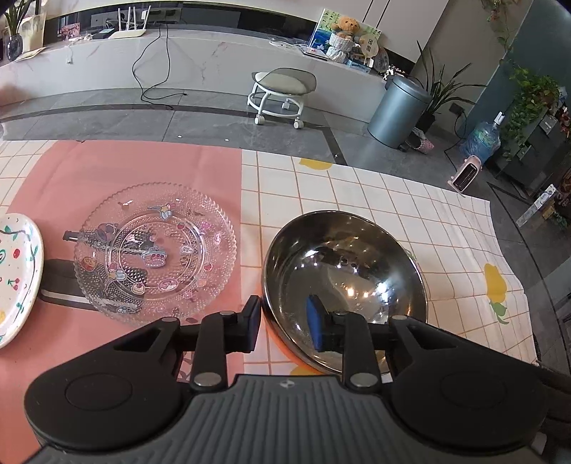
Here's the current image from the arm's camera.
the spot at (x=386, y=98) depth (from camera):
1.3 meters.
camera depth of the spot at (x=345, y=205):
0.3 meters.
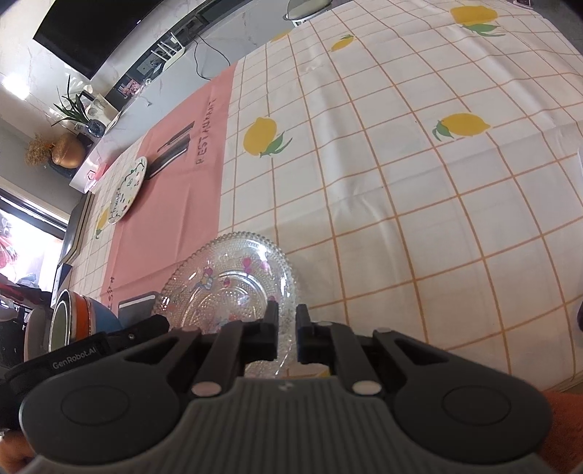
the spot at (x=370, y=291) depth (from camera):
0.2 meters.
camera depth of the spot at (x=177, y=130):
0.5 meters.
